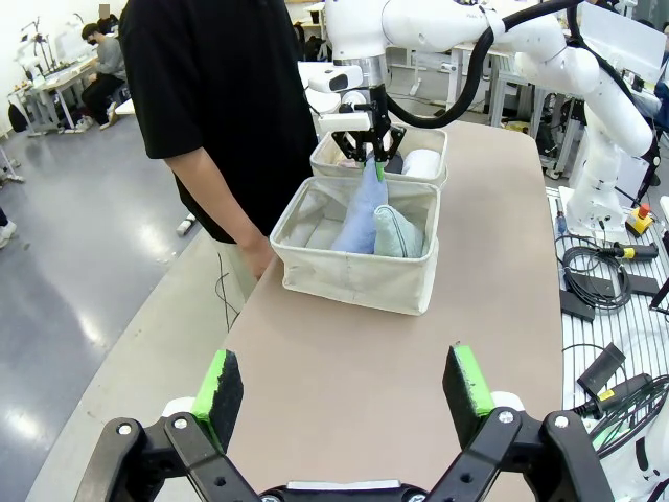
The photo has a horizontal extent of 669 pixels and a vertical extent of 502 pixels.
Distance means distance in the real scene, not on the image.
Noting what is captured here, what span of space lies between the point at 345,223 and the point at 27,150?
16.491 feet

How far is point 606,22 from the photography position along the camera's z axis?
148.9 cm

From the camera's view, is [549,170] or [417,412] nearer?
[417,412]

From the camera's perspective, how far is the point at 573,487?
0.064 meters

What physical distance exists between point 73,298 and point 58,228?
87.5 centimetres

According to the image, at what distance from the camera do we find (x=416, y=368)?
592 millimetres

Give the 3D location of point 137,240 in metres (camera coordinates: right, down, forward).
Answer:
(-1.255, -0.093, 2.220)

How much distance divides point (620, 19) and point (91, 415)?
3510mm

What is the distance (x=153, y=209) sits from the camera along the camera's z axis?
2437 millimetres

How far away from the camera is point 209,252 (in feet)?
6.916

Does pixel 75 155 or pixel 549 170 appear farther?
pixel 75 155

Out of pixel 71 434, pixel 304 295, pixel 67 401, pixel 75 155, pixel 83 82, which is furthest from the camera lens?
pixel 83 82

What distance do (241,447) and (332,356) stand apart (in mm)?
213

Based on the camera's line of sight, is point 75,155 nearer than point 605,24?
No

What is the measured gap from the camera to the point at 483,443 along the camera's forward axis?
8.4cm

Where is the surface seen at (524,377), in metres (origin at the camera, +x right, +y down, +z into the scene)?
(0.323, 0.206, 0.559)

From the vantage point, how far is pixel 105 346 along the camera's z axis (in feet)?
5.482

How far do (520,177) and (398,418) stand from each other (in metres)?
0.742

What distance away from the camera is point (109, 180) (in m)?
2.766

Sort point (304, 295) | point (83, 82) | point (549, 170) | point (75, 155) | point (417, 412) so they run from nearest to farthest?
point (417, 412)
point (304, 295)
point (549, 170)
point (75, 155)
point (83, 82)

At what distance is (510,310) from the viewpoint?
2.146 ft

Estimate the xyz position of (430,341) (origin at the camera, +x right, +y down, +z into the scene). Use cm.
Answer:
(16.8, 14.9, 62.5)

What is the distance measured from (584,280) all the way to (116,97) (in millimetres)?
4486
